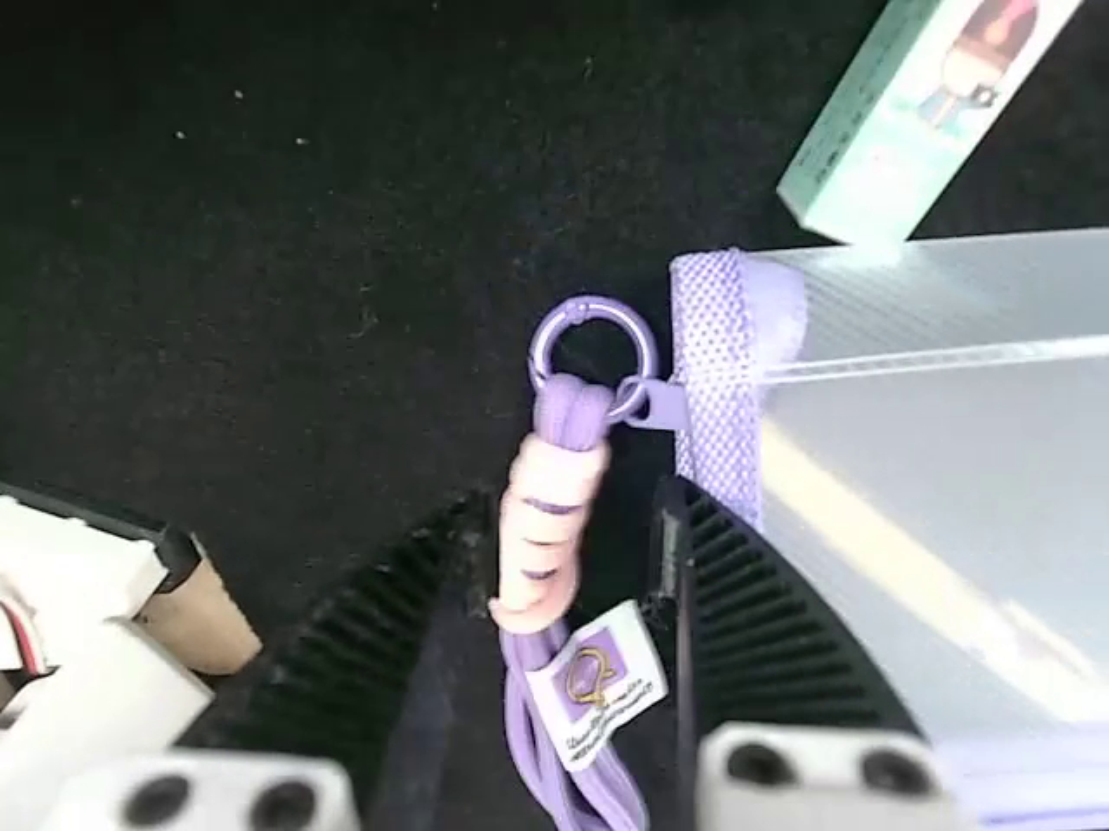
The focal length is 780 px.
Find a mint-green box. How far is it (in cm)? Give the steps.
Location: (901, 113)
Opposite edges: (858, 52), (979, 141)
Apparent span = √((979 − 858)² + (141 − 52)²) = 150 px
Real span ≈ 2.3 cm
Distance from the camera = focal length × real span / apparent span = 780 × 2.3 / 150 = 12.0 cm
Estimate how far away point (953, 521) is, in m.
0.16
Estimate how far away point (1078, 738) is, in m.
0.18
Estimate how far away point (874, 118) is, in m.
0.12
